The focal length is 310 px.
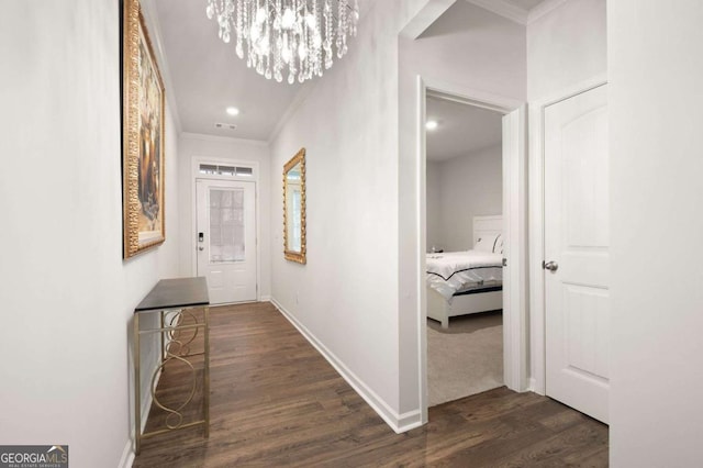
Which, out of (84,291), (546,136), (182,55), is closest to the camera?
(84,291)

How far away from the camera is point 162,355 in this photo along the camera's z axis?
261 cm

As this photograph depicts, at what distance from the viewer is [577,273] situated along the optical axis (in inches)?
79.0

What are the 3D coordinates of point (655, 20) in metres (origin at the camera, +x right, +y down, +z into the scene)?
(0.87, -0.61, 0.88)

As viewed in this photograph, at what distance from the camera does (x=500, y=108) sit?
220 cm

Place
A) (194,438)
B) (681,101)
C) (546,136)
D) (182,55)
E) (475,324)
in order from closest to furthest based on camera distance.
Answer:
(681,101) → (194,438) → (546,136) → (182,55) → (475,324)

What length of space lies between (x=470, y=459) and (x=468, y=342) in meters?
1.83

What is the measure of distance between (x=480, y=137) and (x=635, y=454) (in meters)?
5.64

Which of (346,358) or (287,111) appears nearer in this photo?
(346,358)

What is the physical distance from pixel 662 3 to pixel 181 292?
2.64 m

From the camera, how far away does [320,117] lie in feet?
10.1

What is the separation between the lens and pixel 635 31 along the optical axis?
924mm

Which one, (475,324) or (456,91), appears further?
(475,324)

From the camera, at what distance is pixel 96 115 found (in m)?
1.17

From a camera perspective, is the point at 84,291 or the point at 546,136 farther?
the point at 546,136

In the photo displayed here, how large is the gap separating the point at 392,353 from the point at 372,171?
3.94 feet

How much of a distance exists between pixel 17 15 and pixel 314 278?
2.78 metres

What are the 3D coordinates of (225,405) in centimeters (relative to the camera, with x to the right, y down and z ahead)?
(-86, 118, 211)

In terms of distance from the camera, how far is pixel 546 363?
2.18 m

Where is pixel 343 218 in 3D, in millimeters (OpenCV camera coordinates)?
(-71, -136, 2621)

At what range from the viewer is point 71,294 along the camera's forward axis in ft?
3.09

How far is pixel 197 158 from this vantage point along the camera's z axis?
16.2 feet

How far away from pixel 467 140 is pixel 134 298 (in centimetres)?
578
